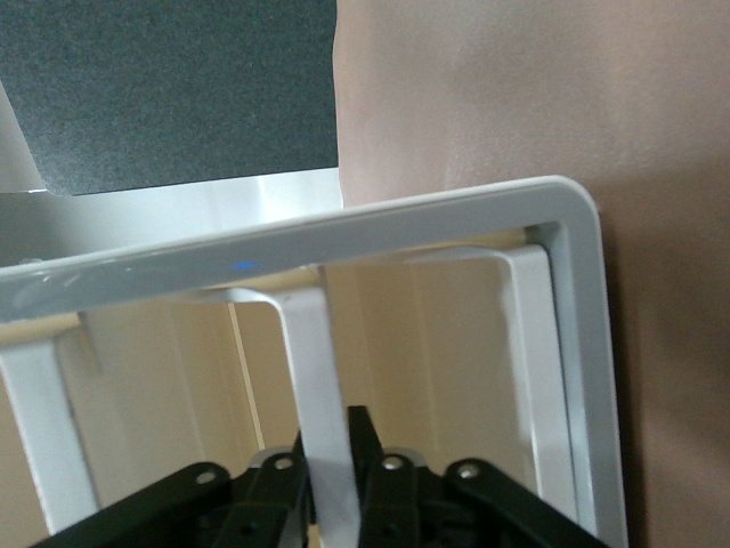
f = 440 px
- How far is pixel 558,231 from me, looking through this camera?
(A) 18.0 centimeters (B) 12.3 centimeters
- B
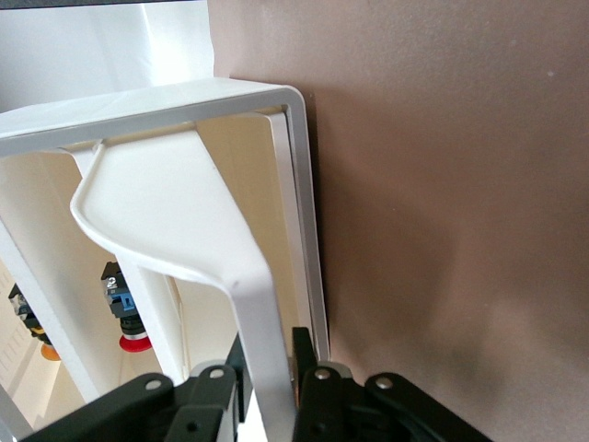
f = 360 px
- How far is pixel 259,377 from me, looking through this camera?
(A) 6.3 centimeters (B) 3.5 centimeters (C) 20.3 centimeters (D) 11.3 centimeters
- D
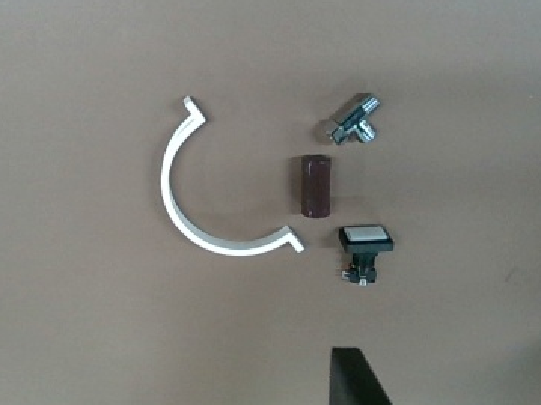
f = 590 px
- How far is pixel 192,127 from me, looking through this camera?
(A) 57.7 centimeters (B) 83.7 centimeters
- A
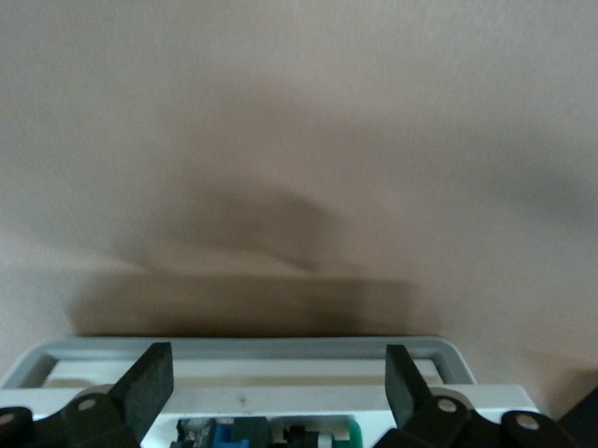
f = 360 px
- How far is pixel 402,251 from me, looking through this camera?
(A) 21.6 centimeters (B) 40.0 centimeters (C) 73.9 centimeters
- A
